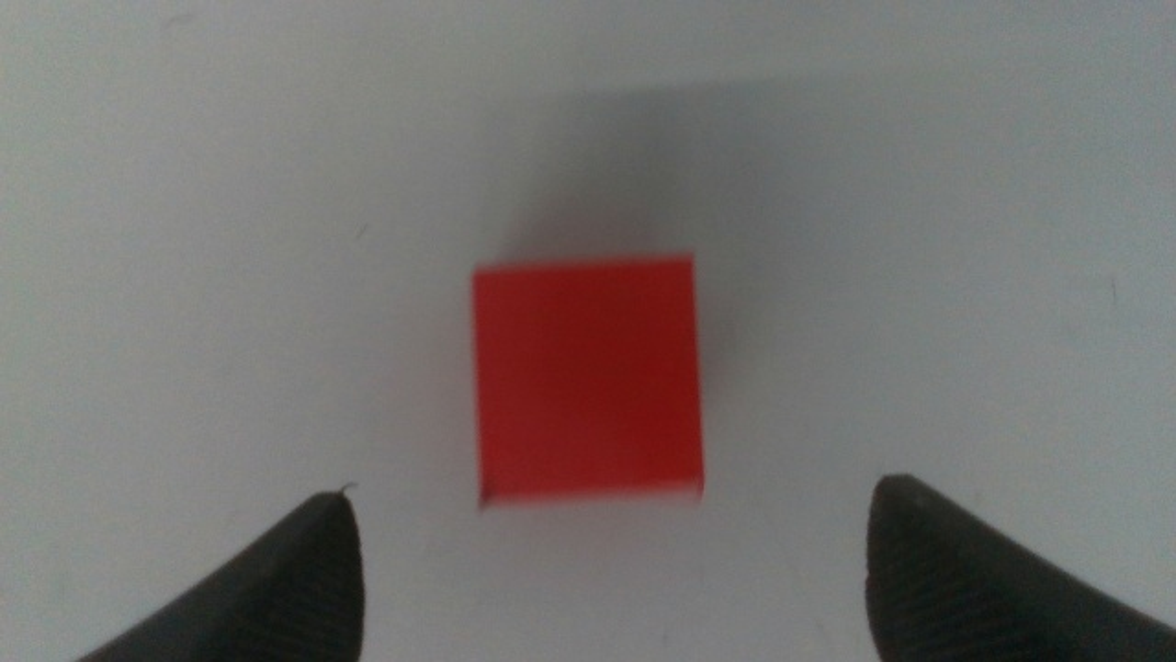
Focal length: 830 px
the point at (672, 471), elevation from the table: 2.2 inches.
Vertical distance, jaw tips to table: 4.4 inches.
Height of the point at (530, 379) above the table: 2.2 inches.
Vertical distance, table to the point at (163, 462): 0.0 inches.
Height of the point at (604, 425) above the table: 2.2 inches.
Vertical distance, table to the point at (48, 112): 0.0 inches.
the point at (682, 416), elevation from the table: 2.2 inches.
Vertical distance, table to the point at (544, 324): 2.1 inches.
